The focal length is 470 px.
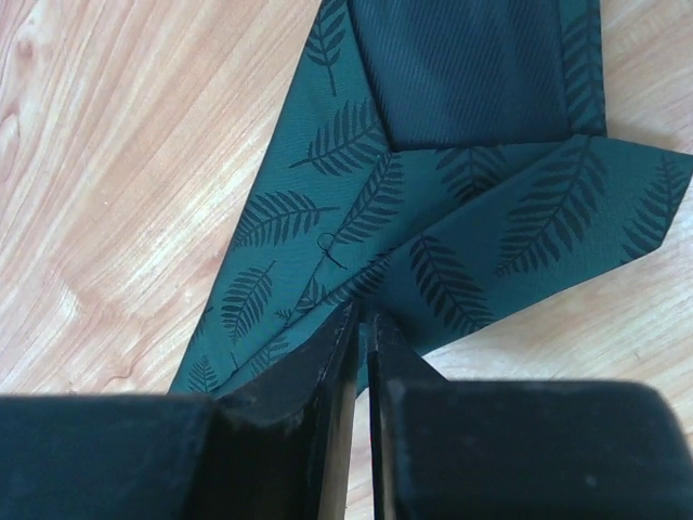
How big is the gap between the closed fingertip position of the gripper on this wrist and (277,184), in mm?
49

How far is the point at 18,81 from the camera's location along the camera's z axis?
0.197m

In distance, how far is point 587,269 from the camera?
0.113 meters

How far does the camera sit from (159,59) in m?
0.159

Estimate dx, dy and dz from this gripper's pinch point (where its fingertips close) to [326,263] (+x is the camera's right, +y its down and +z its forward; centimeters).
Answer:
(-1.2, -1.6, 0.4)

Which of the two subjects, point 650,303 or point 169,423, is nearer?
point 169,423

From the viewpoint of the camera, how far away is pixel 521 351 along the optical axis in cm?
13.5

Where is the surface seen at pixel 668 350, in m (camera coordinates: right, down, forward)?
(0.085, 0.024, 0.115)

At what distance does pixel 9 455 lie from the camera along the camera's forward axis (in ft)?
0.108

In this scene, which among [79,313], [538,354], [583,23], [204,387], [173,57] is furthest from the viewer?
[79,313]

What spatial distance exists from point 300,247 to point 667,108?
0.356 ft

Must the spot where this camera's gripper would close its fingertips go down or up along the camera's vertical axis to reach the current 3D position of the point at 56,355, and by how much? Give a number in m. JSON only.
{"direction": "down", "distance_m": 0.036}

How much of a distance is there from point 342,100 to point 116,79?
0.310ft

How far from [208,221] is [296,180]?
46mm

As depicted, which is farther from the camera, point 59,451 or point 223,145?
point 223,145

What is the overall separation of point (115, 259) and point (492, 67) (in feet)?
0.577

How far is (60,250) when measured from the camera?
0.748 ft

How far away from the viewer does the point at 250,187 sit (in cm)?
15.9

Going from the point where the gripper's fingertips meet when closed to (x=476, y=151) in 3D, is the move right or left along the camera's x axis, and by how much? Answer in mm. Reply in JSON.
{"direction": "right", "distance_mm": 28}

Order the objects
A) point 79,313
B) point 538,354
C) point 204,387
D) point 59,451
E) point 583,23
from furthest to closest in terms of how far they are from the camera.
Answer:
point 79,313
point 204,387
point 538,354
point 583,23
point 59,451

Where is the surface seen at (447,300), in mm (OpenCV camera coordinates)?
(30, 12, 133)

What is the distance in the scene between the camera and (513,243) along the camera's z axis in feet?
0.388

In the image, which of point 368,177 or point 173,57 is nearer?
point 368,177

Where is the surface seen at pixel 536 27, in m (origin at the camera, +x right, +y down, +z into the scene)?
(0.043, -0.052, 0.101)

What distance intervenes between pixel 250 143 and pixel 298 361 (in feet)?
0.276

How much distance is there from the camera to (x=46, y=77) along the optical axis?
0.620ft

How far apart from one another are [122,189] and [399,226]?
0.393ft
